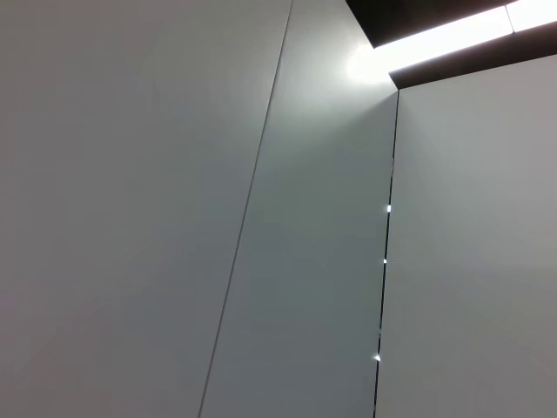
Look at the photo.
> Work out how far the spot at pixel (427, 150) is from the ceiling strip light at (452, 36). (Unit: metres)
1.931 m
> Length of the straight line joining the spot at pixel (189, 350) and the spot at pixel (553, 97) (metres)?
0.814 m
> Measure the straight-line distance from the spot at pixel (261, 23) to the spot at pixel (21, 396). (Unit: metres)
0.538 m
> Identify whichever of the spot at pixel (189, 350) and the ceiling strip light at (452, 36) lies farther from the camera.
the ceiling strip light at (452, 36)
